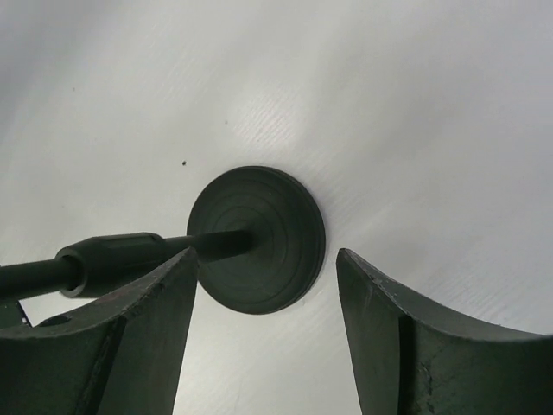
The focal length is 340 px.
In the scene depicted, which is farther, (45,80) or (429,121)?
(45,80)

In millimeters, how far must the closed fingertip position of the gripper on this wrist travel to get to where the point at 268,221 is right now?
88

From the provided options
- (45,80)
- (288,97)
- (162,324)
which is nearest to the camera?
(162,324)

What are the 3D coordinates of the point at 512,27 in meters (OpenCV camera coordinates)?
(0.135, -0.104, 0.191)

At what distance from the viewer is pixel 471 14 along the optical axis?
199mm

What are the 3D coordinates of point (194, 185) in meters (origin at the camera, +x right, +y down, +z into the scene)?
(-0.067, -0.020, 0.278)

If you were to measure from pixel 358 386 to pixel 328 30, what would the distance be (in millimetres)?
220

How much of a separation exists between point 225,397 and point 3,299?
0.210 m

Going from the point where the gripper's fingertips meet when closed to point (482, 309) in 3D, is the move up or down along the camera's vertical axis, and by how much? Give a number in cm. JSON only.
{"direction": "down", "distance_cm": 3.8}

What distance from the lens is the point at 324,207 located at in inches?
9.23

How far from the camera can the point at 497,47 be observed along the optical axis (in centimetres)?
19.4

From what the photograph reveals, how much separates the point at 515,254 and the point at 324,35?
0.607ft

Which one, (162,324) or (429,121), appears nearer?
(162,324)

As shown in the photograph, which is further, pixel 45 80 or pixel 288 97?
pixel 45 80

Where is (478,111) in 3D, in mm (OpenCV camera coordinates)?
(119, -58, 197)

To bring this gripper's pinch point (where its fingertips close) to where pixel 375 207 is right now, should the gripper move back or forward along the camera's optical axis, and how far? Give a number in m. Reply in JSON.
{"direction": "forward", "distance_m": 0.072}

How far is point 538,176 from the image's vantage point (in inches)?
7.31

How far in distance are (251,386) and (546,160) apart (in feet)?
0.800

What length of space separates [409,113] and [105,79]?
27.7 centimetres

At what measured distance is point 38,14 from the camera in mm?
362

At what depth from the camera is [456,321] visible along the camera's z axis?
75 millimetres

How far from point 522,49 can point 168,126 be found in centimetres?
25.4

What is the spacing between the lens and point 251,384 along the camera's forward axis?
0.256 m

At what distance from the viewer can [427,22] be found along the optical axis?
0.209 meters

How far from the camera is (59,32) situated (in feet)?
1.144

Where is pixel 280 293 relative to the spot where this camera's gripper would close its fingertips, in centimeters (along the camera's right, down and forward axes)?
(0.6, 3.8, 8.6)

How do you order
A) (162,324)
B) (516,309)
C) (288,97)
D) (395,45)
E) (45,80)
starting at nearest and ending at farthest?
1. (162,324)
2. (516,309)
3. (395,45)
4. (288,97)
5. (45,80)
